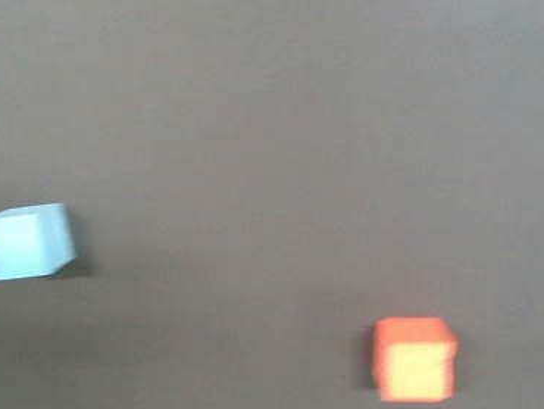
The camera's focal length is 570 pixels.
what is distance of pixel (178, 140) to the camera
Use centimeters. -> 57.9 centimeters
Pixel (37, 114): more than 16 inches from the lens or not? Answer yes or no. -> Yes
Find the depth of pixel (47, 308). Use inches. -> 24.3 inches
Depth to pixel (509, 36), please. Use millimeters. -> 556 millimeters
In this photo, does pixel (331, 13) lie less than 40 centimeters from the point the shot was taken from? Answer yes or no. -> No
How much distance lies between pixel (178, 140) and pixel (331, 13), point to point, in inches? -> 7.5 inches
